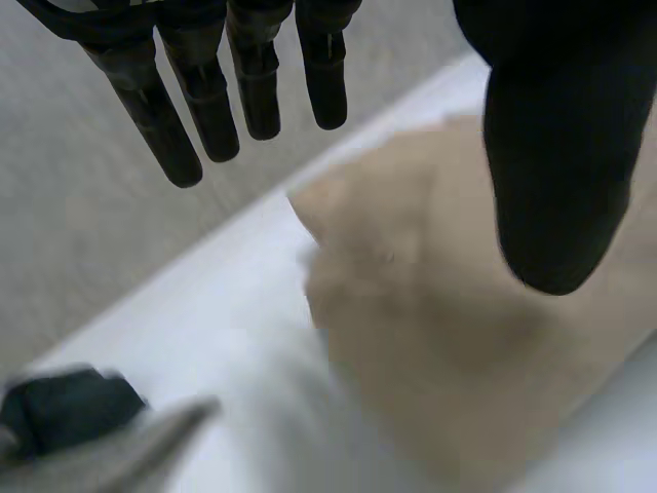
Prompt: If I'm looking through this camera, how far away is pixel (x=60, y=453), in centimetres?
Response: About 27.2 centimeters.

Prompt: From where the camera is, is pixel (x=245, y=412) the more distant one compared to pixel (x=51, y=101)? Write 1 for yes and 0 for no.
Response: 0

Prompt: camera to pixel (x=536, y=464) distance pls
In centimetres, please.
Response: About 14.8 centimeters.

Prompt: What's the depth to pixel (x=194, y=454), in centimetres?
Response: About 23.9 centimeters.

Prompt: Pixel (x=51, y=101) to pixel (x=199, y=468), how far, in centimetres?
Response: About 48.9 centimeters.

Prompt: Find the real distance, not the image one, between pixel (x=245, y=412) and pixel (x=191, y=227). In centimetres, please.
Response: About 43.4 centimeters.

